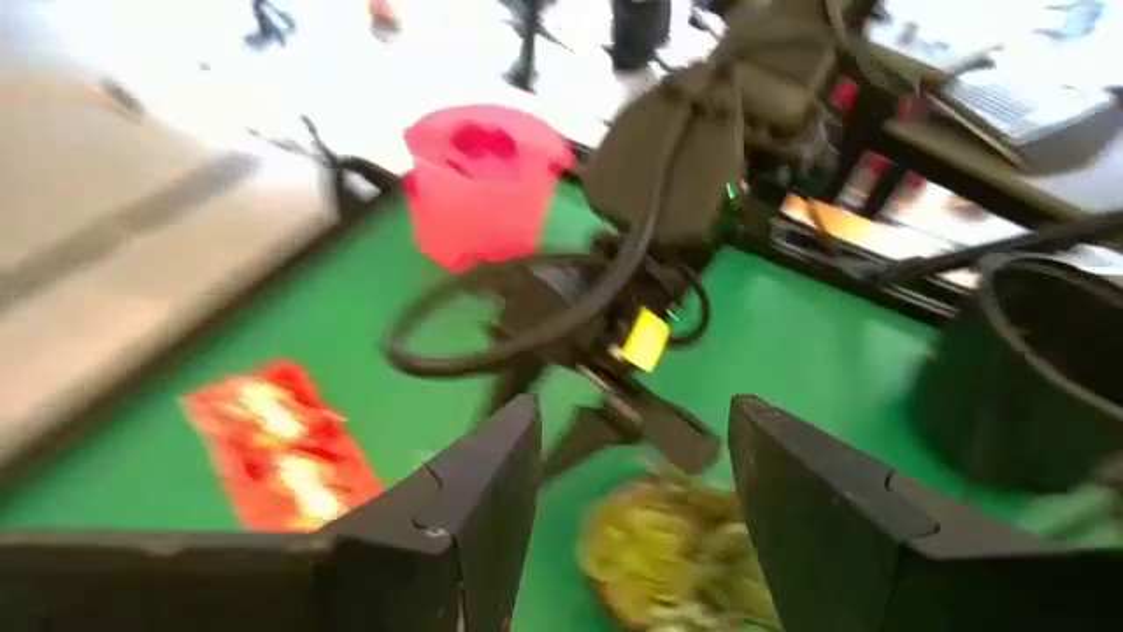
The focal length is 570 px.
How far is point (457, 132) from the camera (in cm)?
55.9
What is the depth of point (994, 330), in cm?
40.0
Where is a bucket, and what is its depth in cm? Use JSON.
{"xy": [493, 157], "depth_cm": 57.2}
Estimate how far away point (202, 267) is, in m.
1.60
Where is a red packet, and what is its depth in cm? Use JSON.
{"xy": [299, 476], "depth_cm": 36.8}
